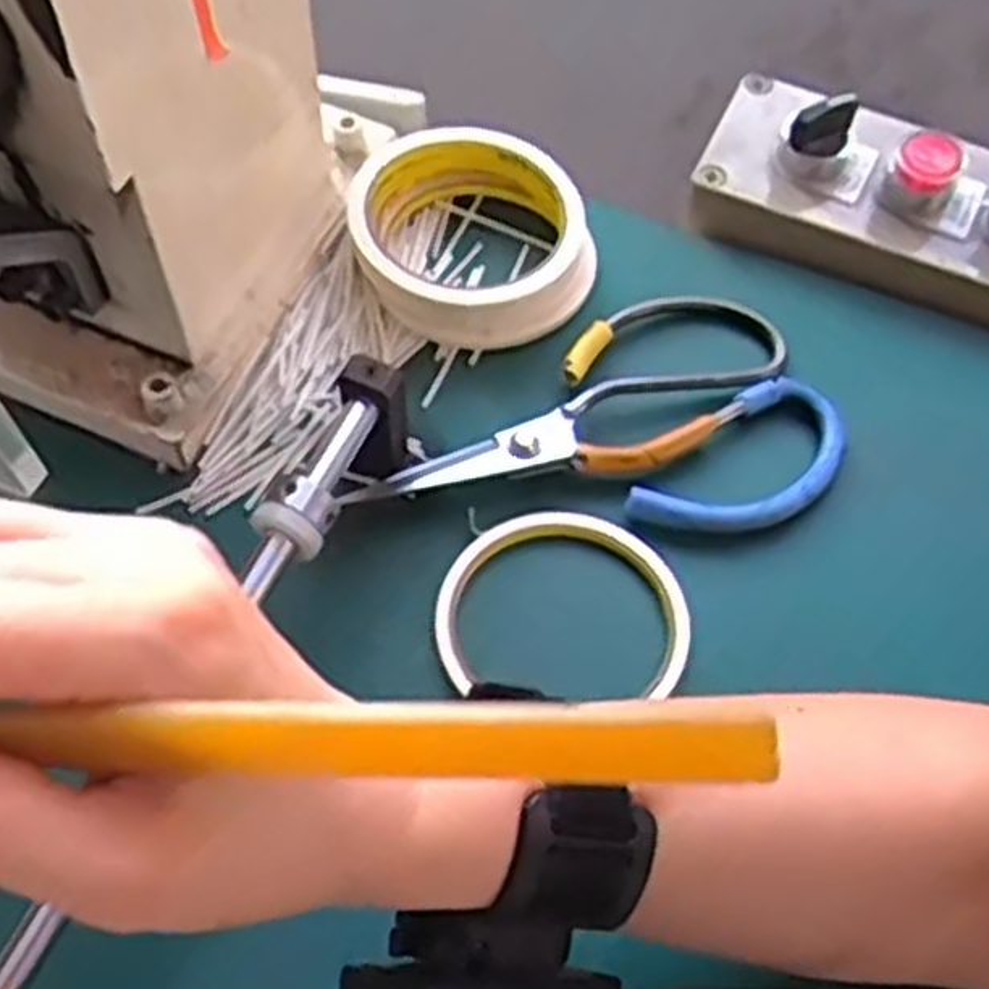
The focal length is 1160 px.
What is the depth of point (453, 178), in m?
0.45
